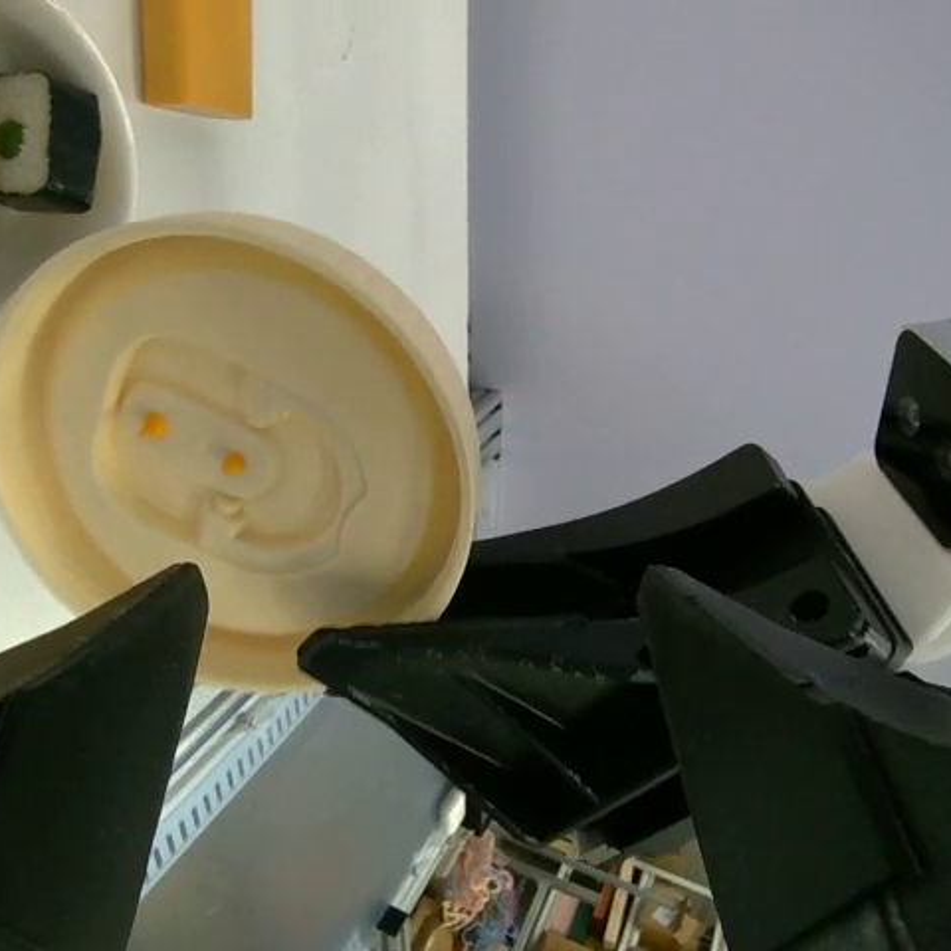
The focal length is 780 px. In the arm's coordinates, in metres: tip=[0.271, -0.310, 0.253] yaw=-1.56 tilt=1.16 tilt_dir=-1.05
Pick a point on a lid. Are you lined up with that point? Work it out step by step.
Lid: at (216, 395)
Going straight down, the gripper lands at: (101, 495)
Error right in the image ~ 0.012 m
Error up in the image ~ 0.026 m
Image right, in the arm's axes = (cos(yaw), sin(yaw)) = (cos(-1.56), sin(-1.56)) = (0.011, -1.000)
Image up, in the arm's axes = (-sin(yaw), cos(yaw)) = (1.000, 0.011)
Move = error right * image right + error up * image up = 0.012 * (0.011, -1.000) + 0.026 * (1.000, 0.011) = (0.026, -0.012) m
Target = tip + move = (0.271, -0.310) + (0.026, -0.012) = (0.297, -0.322) m
Length of the move = sqrt(0.026**2 + (-0.012)**2) = 0.029 m
Lined up (within 0.02 m)? 0.029 >= 0.02, so no
